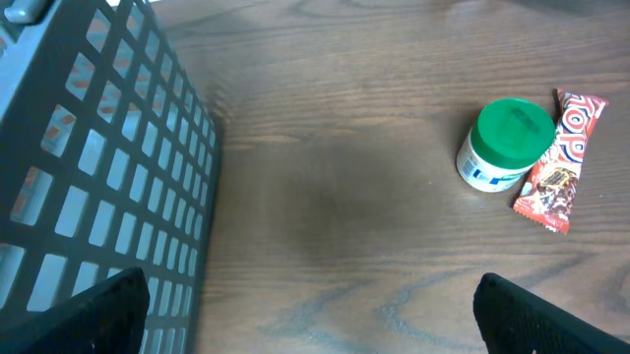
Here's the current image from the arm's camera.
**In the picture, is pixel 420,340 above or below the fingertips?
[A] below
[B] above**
[A] below

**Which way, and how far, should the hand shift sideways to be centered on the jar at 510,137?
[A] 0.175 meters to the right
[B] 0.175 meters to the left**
[A] 0.175 meters to the right

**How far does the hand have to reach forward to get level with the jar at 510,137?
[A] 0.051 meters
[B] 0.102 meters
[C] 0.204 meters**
[C] 0.204 meters

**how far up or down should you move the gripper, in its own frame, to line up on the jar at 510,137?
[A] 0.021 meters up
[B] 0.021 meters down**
[B] 0.021 meters down

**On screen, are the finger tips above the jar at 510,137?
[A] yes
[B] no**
[B] no

